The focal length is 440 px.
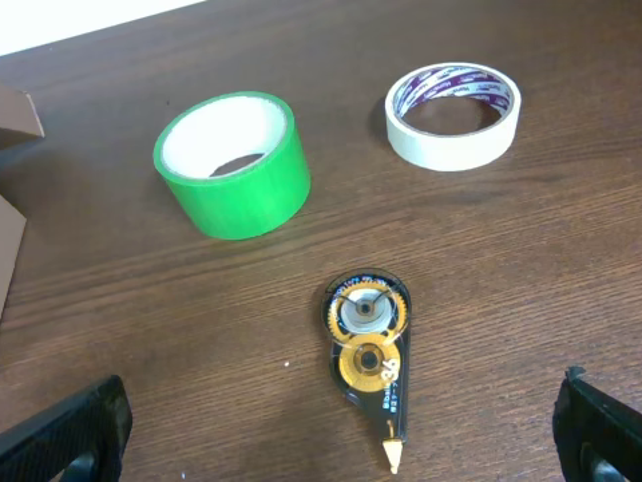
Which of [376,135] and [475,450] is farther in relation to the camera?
[376,135]

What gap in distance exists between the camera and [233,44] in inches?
17.80

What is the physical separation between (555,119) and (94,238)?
33.6cm

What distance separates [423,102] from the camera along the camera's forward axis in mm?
335

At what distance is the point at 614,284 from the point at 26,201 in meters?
0.413

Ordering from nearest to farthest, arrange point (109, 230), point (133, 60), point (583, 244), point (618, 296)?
1. point (618, 296)
2. point (583, 244)
3. point (109, 230)
4. point (133, 60)

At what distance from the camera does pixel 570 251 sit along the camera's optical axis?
0.232 m

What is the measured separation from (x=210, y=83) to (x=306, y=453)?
13.39 inches

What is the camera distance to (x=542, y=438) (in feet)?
0.593

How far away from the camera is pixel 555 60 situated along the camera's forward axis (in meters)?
0.338

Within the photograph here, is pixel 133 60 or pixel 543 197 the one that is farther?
pixel 133 60

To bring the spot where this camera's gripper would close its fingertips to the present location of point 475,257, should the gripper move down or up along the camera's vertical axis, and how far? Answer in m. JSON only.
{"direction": "up", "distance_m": 0.025}

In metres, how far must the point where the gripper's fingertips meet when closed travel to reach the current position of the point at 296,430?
0.123

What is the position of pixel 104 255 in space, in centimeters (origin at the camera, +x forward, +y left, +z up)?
(29.9, 14.5, -0.9)

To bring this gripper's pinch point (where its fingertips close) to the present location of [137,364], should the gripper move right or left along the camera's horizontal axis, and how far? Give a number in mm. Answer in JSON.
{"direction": "left", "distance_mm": 105}

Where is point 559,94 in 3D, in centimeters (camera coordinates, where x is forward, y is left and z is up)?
(31.2, -17.8, 10.9)

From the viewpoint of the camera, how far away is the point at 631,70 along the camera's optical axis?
1.029ft

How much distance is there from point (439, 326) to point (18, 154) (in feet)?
1.301

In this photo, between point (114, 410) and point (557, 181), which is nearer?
point (114, 410)

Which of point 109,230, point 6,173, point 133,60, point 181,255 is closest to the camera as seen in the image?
point 181,255

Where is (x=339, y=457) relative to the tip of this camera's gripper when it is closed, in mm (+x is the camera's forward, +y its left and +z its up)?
(99, -4, -62)

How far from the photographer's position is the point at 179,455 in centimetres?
20.8

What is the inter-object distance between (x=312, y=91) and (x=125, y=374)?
261 mm

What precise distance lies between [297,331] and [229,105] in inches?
6.29

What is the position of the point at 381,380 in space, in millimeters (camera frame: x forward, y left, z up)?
(198, -28, -64)

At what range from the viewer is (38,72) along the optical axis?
498mm

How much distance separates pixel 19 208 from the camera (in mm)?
350
